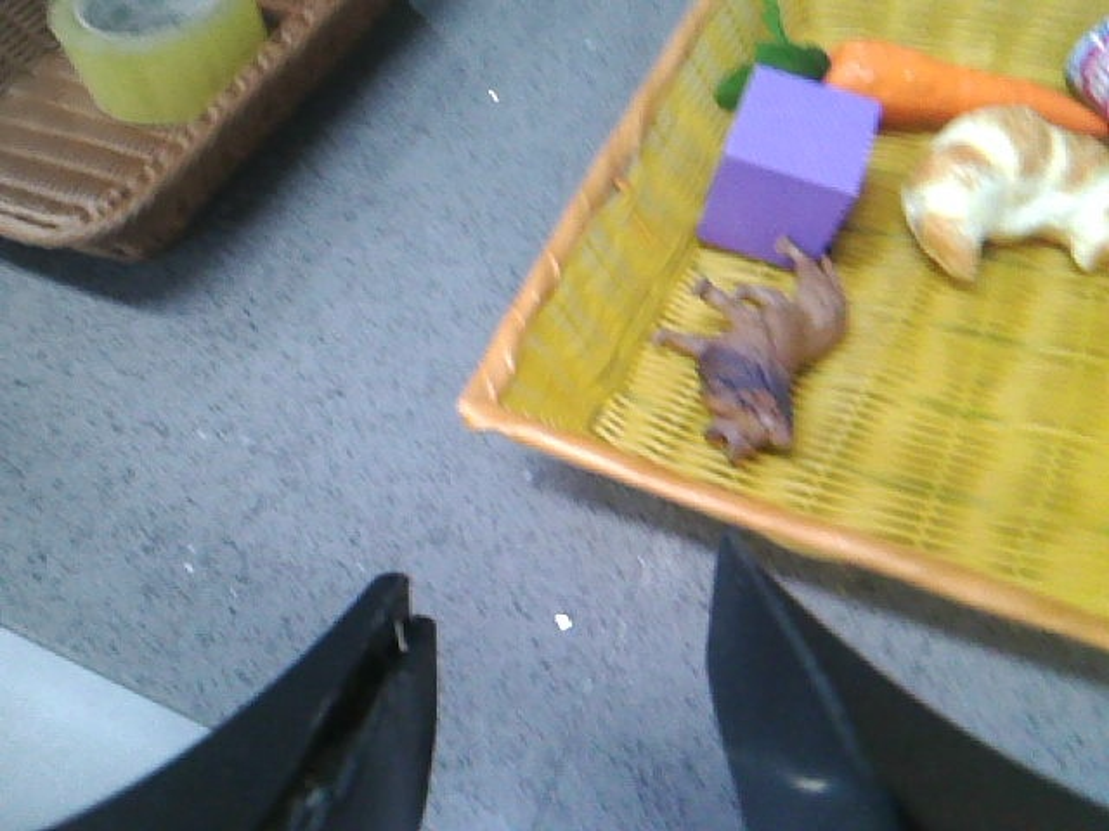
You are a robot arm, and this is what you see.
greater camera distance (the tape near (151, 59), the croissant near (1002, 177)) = tape
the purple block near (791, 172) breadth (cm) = 6
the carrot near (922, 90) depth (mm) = 430
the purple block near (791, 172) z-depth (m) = 0.37
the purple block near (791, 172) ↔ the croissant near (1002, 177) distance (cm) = 10
